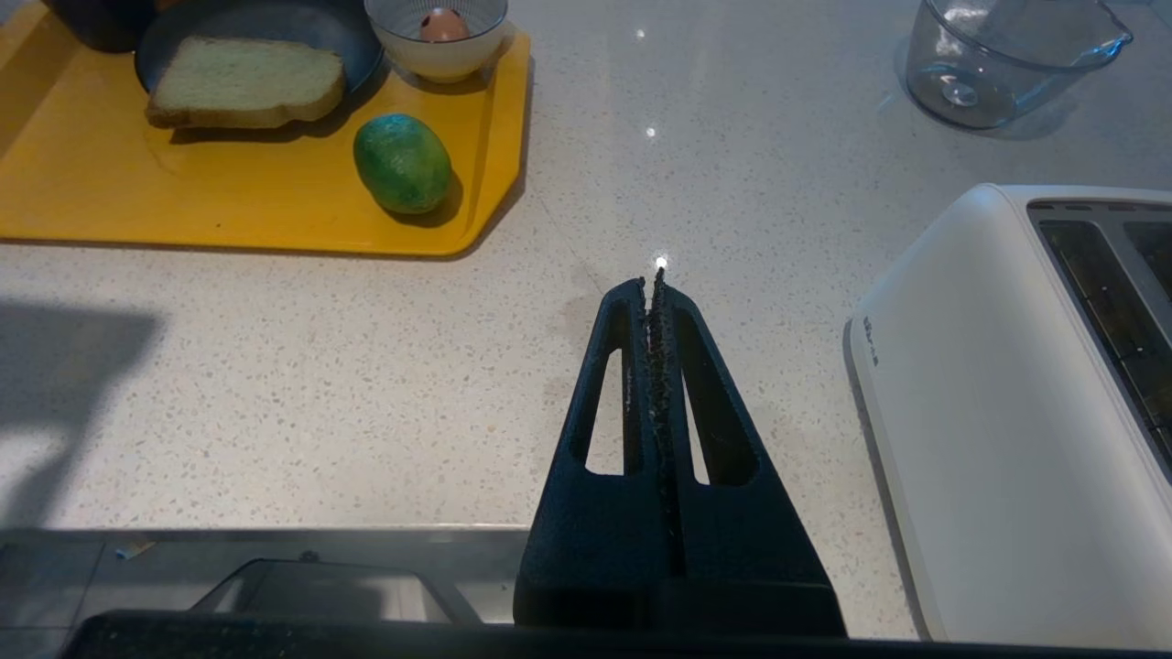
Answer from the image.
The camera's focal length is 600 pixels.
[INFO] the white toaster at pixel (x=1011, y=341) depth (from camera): 10.0 in
